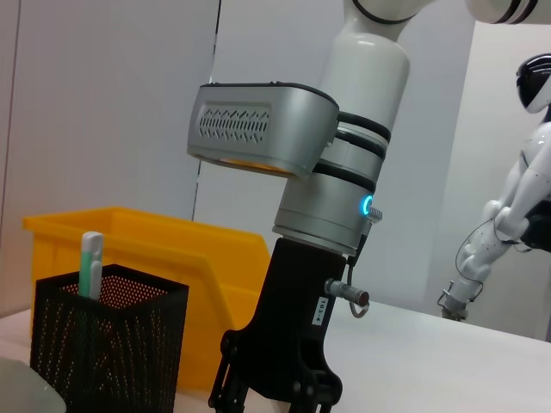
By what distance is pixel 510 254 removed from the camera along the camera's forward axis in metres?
2.278

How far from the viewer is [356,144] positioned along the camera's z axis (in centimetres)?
31.6

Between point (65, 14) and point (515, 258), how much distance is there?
2175 millimetres

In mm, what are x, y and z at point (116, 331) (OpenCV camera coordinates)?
(-91, 73, 313)

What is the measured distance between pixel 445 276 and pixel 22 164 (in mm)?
2113

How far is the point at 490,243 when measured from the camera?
5.905 feet

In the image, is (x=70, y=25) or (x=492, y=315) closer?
(x=70, y=25)

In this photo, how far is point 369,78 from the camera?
0.323 meters

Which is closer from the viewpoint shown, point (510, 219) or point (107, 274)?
point (107, 274)

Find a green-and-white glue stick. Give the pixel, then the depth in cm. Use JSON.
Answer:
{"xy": [90, 262], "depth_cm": 36.6}

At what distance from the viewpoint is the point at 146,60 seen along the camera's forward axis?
70.4cm

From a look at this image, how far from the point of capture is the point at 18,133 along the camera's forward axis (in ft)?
1.729

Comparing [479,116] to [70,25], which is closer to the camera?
[70,25]

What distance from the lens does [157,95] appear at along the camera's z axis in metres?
0.741

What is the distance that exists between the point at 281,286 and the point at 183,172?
55.5 cm

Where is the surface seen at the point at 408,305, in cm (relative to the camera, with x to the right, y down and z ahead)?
(21.4, 15.0, 81.3)

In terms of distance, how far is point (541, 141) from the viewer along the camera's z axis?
178.3 cm

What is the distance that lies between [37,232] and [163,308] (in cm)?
18.8
